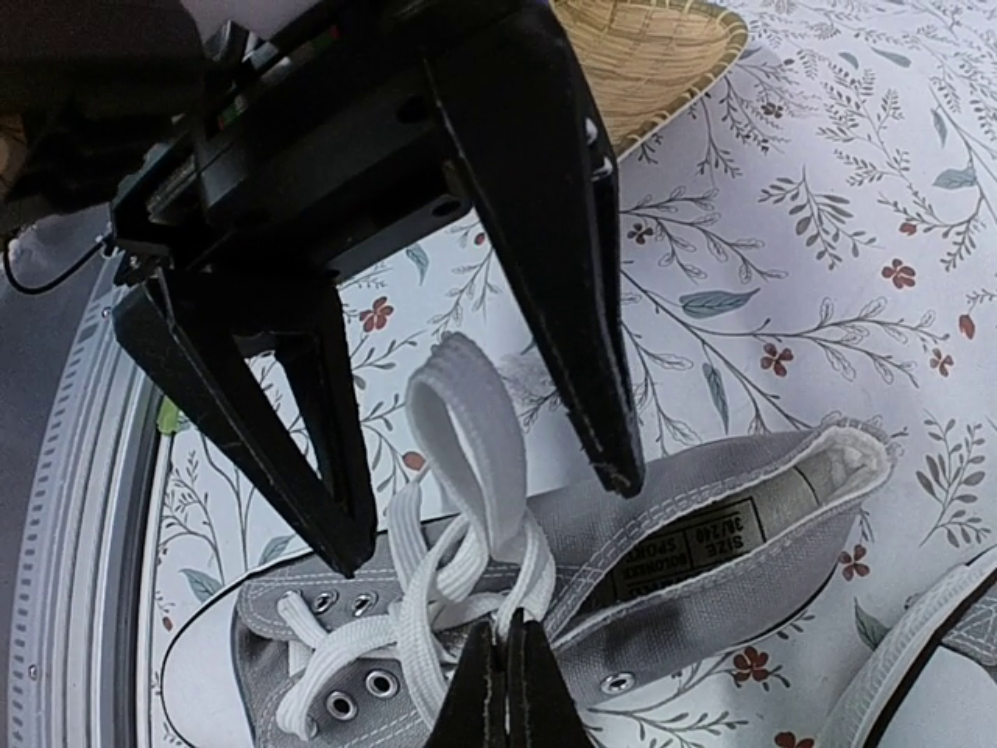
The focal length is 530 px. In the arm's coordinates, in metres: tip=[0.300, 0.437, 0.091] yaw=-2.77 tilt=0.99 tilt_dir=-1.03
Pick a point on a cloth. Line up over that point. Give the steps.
Cloth: at (812, 211)
Where the gripper would land: (571, 643)
Gap right in the picture ≈ 0.135 m
Gap up in the picture ≈ 0.170 m
Picture right, in the arm's axes = (cos(yaw), sin(yaw)) = (cos(-2.77), sin(-2.77)) = (-0.932, -0.363)
Picture up, in the arm's axes = (-sin(yaw), cos(yaw)) = (0.363, -0.932)
Move = gap right × picture right + gap up × picture up = 0.135 × (-0.932, -0.363) + 0.170 × (0.363, -0.932) = (-0.064, -0.207) m
New position = tip + move = (0.300, 0.437) + (-0.064, -0.207) = (0.236, 0.230) m
Length of the move = √((-0.064)² + (-0.207)²) = 0.217 m
Already lined up (within 0.02 m)? 0.217 ≥ 0.02, so no
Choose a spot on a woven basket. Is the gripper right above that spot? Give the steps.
Woven basket: at (651, 55)
Where the gripper would land: (571, 643)
Gap right in the picture ≈ 0.087 m
Gap up in the picture ≈ 0.318 m
Picture right, in the arm's axes = (cos(yaw), sin(yaw)) = (cos(-2.77), sin(-2.77)) = (-0.932, -0.363)
Picture up, in the arm's axes = (-sin(yaw), cos(yaw)) = (0.363, -0.932)
Move = gap right × picture right + gap up × picture up = 0.087 × (-0.932, -0.363) + 0.318 × (0.363, -0.932) = (0.034, -0.328) m
New position = tip + move = (0.300, 0.437) + (0.034, -0.328) = (0.334, 0.109) m
Length of the move = √(0.034² + (-0.328)²) = 0.330 m
Lined up (within 0.02 m)? 0.330 ≥ 0.02, so no
